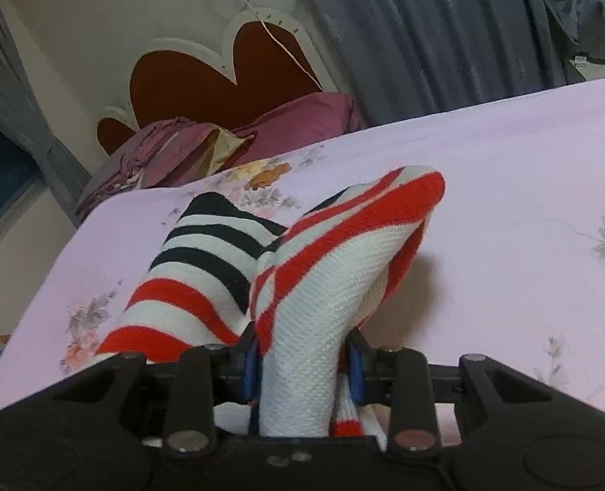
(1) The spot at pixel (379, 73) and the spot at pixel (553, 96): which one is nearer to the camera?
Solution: spot at pixel (553, 96)
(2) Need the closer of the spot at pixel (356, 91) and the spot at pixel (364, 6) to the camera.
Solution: spot at pixel (364, 6)
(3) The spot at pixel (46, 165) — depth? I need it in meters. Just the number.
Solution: 1.65
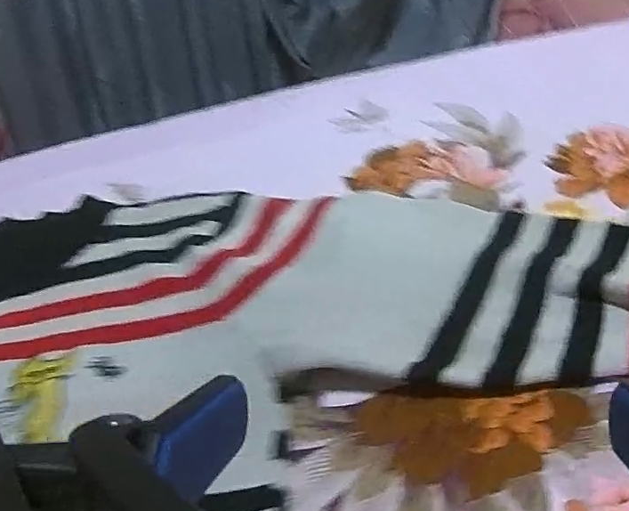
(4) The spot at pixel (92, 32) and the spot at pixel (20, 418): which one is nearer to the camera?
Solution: spot at pixel (20, 418)
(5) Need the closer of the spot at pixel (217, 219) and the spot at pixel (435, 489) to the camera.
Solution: spot at pixel (435, 489)
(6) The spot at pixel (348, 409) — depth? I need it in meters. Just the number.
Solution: 0.33
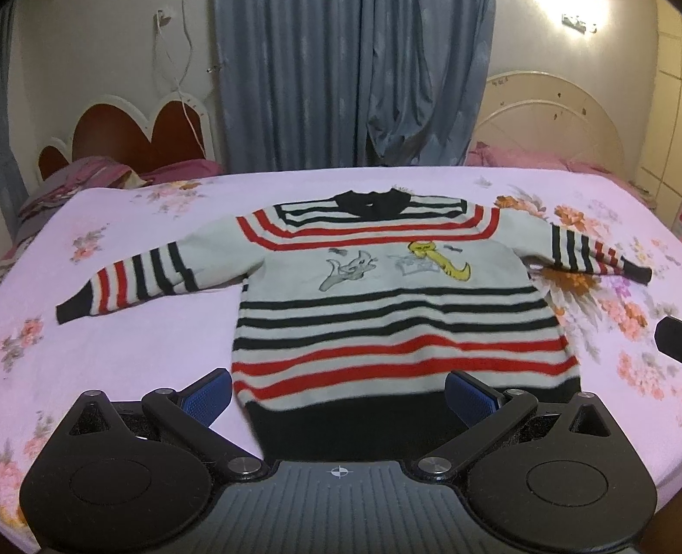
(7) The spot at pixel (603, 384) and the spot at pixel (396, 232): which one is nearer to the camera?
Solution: spot at pixel (603, 384)
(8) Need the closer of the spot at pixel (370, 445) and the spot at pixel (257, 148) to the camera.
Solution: spot at pixel (370, 445)
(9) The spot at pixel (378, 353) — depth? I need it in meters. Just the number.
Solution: 0.34
